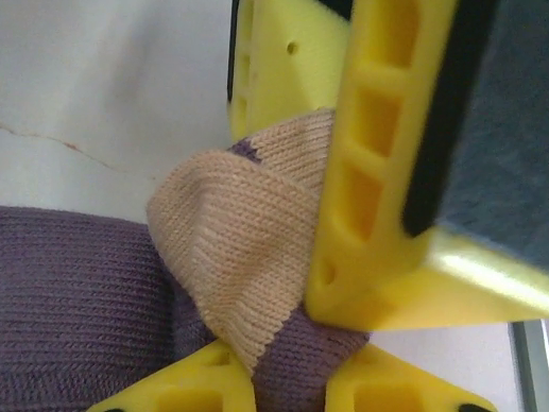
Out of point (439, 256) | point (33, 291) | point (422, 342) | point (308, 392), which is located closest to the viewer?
point (439, 256)

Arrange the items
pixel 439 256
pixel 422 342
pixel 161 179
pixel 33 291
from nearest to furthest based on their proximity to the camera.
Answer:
pixel 439 256 → pixel 33 291 → pixel 161 179 → pixel 422 342

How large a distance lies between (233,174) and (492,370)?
0.160m

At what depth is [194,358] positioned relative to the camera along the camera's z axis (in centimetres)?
8.2

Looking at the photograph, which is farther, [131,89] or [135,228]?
[131,89]

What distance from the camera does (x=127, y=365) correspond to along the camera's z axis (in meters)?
0.093

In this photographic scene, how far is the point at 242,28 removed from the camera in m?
0.106

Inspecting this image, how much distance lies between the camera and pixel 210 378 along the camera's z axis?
2.90 inches

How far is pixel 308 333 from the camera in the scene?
6.9cm

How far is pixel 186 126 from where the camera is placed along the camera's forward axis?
0.136 meters

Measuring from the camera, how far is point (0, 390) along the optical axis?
0.081 metres

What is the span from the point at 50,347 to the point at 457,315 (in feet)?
0.260

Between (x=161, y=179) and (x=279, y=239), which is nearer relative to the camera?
(x=279, y=239)

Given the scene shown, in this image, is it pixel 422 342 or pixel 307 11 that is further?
pixel 422 342

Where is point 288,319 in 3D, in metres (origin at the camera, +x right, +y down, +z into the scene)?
(0.002, 0.019, 0.070)

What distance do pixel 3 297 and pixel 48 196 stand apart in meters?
0.028

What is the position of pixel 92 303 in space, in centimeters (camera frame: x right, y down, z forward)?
(-4.1, 2.2, 9.4)

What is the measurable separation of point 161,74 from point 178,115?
15 mm

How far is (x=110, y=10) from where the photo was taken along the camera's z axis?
5.38 inches

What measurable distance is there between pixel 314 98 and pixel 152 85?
6.2 cm

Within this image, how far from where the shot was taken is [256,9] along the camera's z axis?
0.095m

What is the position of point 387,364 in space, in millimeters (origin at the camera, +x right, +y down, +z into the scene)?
(21, 29, 76)

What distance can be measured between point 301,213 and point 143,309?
2.00 inches
